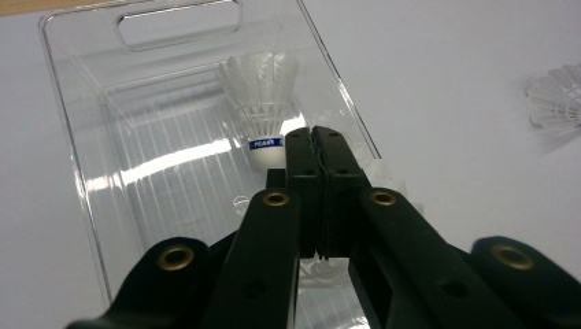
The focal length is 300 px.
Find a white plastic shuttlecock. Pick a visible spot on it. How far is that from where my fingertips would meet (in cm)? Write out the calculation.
Where the fingertips would meet: at (317, 169), depth: about 11.2 cm
White plastic shuttlecock: at (256, 76), depth: about 20.2 cm
Forward = object depth - fingertip depth = 20.2 - 11.2 = 9.0 cm
Right of the fingertips: about -3.3 cm
Down from the fingertips: about -6.2 cm
Total distance = sqrt(forward^2 + right^2 + down^2) = sqrt(9.0^2 + (-3.3)^2 + (-6.2)^2) = 11.4 cm
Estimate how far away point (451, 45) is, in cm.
32.6
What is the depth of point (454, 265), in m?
0.057
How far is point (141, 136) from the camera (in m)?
0.230
